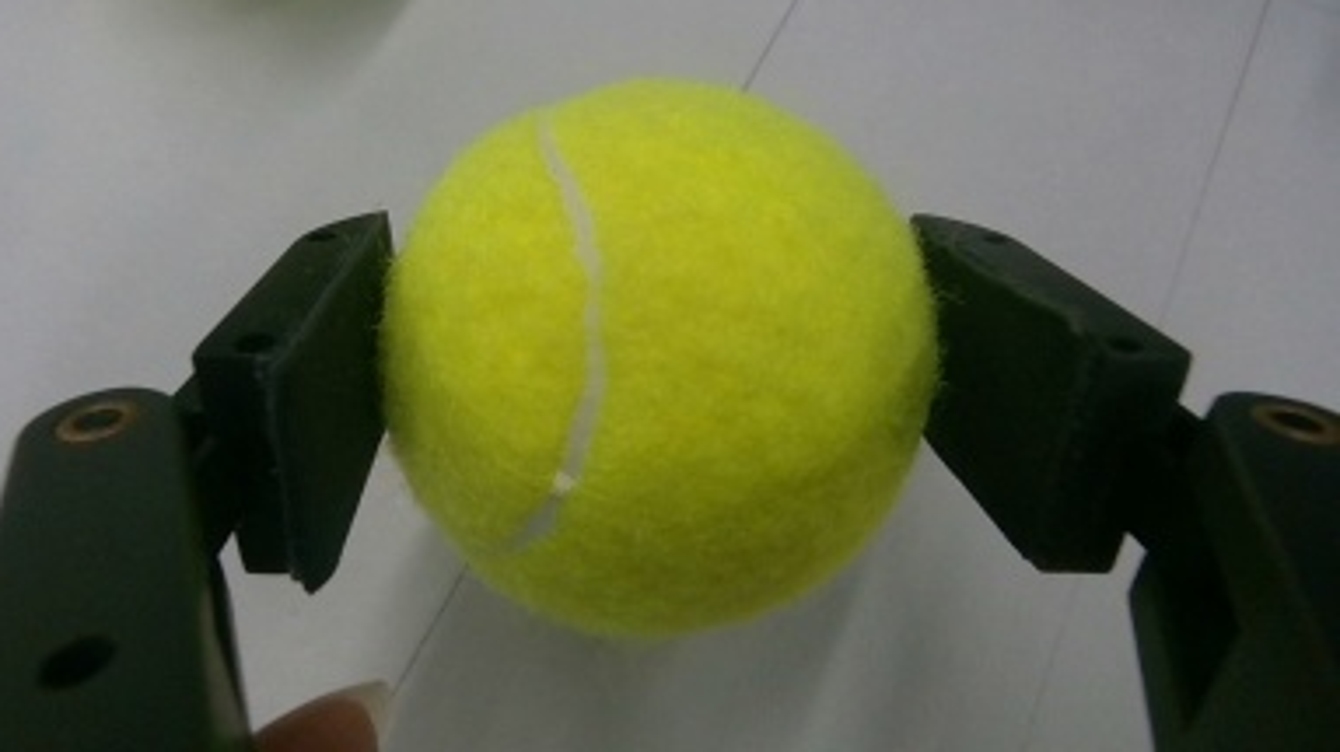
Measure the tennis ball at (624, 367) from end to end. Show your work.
Physical size ≈ 6.7 cm
Edges: (395, 433), (926, 281)
Size in the image = √((926 - 395)² + (433 - 281)²) = 552 px
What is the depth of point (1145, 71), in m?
0.16
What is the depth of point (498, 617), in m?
0.12
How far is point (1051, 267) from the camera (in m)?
0.09
